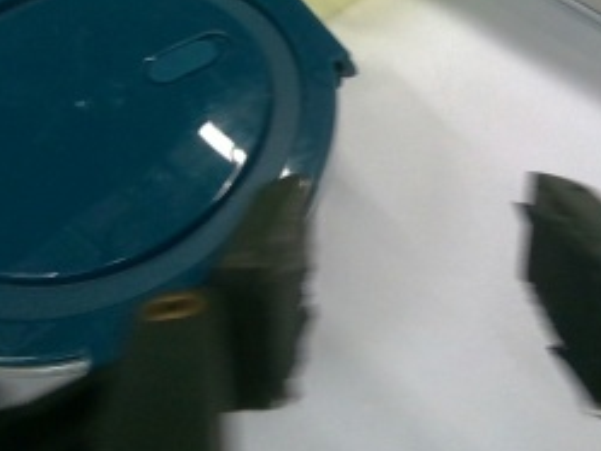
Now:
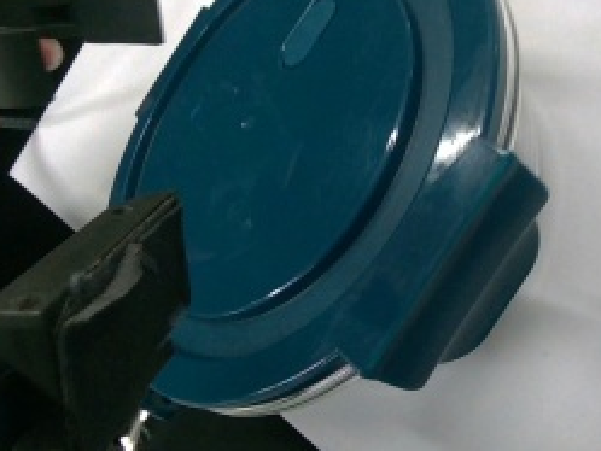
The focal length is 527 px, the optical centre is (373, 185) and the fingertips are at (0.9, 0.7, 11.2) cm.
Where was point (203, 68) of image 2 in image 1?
[50, 13]
